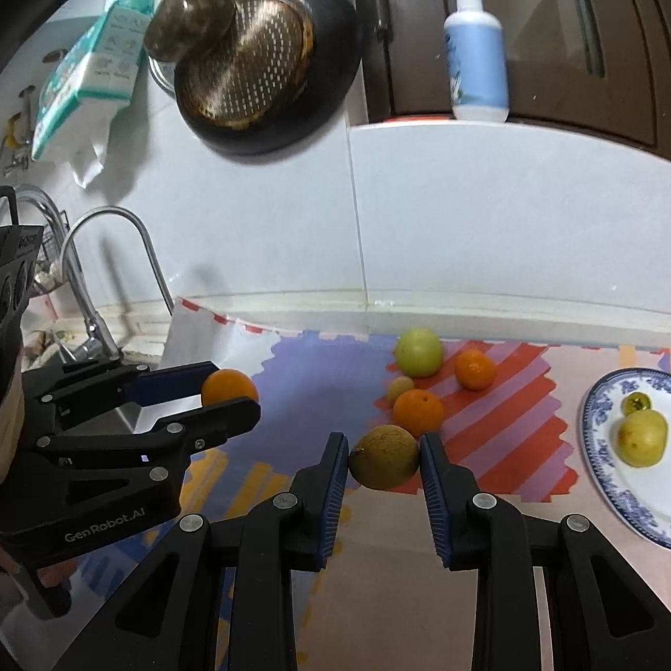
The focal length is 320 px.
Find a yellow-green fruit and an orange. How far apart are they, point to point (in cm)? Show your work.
Yellow-green fruit: pixel (383, 460), depth ≈ 10.9 cm
Orange: pixel (417, 411), depth ≈ 24.3 cm
Gap in the image plane ≈ 2.7 cm
Depth gap = 24.3 − 10.9 = 13.4 cm
Distance = √(gap in the image plane² + depth gap²) = √(2.7² + 13.4²) = 13.7 cm
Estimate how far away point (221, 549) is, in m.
0.060
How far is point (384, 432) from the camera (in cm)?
11.6
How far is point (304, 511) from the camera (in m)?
0.075
